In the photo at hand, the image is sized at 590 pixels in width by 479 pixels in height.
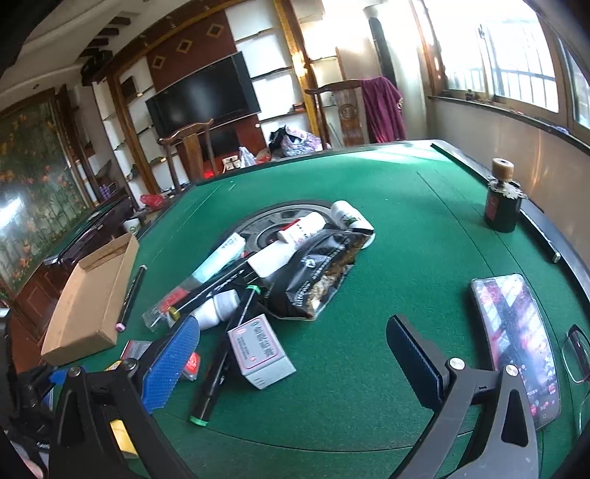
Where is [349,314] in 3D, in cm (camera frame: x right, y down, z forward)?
(5.1, 5.9, 20.0)

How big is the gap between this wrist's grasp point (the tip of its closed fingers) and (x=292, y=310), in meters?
0.063

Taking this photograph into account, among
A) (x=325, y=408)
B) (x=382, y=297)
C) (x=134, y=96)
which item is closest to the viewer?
(x=325, y=408)

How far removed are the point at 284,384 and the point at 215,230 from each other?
0.322 metres

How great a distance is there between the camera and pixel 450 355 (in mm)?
135

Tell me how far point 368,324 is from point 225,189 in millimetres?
550

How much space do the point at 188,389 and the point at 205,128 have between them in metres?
1.323

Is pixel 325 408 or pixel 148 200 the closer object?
pixel 325 408

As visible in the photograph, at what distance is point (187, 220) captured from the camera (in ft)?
1.643

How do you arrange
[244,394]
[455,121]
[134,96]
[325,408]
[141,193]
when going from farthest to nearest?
[141,193]
[134,96]
[455,121]
[244,394]
[325,408]

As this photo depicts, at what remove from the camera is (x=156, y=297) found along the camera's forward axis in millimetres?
294

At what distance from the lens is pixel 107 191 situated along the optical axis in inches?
96.42

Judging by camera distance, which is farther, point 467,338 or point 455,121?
point 455,121

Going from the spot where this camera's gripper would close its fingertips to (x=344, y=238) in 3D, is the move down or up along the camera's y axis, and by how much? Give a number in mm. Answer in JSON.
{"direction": "up", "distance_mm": 48}

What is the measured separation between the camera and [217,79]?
1647 mm

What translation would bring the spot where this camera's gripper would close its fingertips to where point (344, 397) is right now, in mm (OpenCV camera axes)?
(37, 72, 10)

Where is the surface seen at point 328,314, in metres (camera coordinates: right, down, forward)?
(0.033, 0.060, 0.205)

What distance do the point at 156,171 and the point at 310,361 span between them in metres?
3.161

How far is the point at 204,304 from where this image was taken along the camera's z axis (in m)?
0.211

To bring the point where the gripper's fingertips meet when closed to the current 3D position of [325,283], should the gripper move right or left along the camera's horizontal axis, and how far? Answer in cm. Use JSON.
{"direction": "right", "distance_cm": 2.9}

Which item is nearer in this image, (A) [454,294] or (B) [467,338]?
(B) [467,338]

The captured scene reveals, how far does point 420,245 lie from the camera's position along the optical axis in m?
0.241

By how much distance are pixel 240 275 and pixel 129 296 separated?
0.214m

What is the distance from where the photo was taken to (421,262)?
0.727ft

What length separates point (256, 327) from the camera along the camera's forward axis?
0.554ft

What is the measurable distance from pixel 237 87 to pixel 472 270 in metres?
2.304

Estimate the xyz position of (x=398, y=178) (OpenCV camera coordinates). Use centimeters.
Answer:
(20.8, -14.2, 39.9)
